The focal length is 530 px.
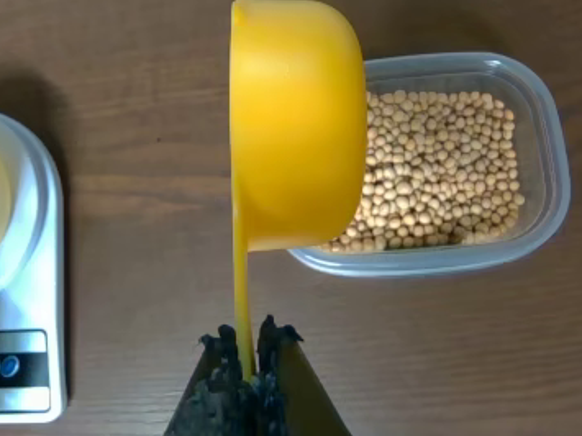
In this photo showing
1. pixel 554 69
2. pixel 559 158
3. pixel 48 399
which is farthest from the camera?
pixel 554 69

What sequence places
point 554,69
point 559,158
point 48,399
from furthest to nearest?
point 554,69
point 48,399
point 559,158

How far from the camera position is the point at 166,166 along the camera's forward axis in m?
0.38

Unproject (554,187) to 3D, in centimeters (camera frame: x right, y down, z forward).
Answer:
(13.5, -1.6, 28.8)

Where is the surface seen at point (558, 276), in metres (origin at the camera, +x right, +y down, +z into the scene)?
(0.166, 0.036, 0.353)

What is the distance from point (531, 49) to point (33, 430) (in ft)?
1.41

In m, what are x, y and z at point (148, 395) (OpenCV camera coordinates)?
(-0.097, 0.120, 0.357)

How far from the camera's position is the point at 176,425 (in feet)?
0.23

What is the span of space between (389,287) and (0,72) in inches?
13.20

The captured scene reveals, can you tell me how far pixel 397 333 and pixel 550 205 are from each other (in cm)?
12.3

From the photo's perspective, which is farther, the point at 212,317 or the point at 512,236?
the point at 212,317

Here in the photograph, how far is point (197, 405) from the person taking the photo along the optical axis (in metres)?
0.07

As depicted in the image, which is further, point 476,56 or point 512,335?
point 512,335

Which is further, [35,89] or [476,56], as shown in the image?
[35,89]

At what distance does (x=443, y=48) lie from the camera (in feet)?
1.24

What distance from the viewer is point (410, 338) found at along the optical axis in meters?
0.35

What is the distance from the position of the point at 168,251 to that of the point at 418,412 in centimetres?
19.2

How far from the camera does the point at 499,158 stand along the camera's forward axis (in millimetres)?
324

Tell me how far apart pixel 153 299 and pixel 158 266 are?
0.02m

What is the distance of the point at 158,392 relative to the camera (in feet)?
1.17

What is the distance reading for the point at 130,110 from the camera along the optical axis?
1.258ft

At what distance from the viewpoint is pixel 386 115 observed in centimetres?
31.7

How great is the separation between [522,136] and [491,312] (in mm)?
112
